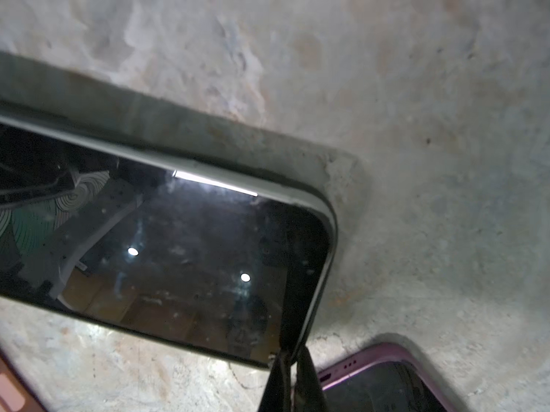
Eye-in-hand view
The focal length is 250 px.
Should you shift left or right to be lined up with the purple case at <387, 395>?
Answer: Right!
